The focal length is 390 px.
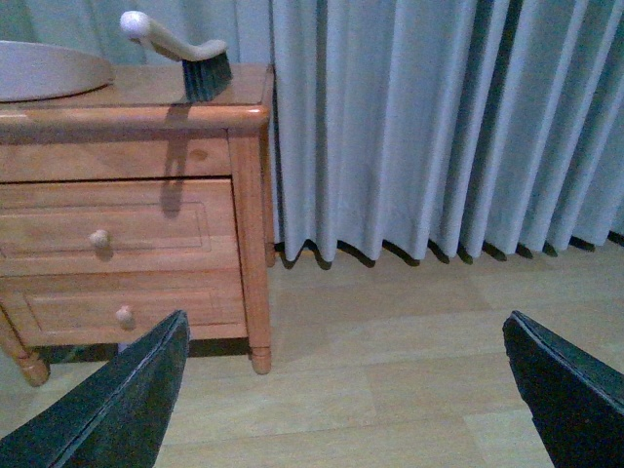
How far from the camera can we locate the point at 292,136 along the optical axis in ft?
2.719

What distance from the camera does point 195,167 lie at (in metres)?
0.502

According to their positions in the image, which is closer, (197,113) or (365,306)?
(197,113)

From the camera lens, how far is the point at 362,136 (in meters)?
0.852

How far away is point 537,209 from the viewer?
94.0 cm

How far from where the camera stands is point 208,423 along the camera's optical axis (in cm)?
65.4

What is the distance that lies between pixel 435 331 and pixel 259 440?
0.444 m

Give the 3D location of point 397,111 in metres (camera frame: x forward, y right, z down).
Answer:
(0.818, 0.180, -0.268)

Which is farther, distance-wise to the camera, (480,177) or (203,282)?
(480,177)

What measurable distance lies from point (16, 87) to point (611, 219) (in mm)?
1187

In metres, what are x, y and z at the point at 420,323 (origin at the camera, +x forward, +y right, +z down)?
(0.886, 0.249, 0.194)

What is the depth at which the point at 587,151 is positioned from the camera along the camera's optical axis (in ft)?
2.798

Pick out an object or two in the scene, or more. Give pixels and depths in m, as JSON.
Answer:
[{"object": "floor", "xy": [390, 370], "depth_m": 0.765}]

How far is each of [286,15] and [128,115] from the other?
410mm

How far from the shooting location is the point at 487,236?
1.020 meters

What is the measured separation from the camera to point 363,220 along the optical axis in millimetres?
948

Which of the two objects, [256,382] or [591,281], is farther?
[591,281]

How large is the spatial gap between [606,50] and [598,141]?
0.184m
